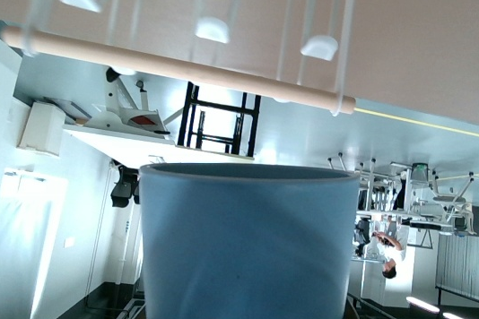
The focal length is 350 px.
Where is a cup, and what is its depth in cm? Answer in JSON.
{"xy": [248, 242], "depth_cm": 9.0}
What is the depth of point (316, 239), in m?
0.097
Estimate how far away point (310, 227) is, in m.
0.095
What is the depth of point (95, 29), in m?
0.545
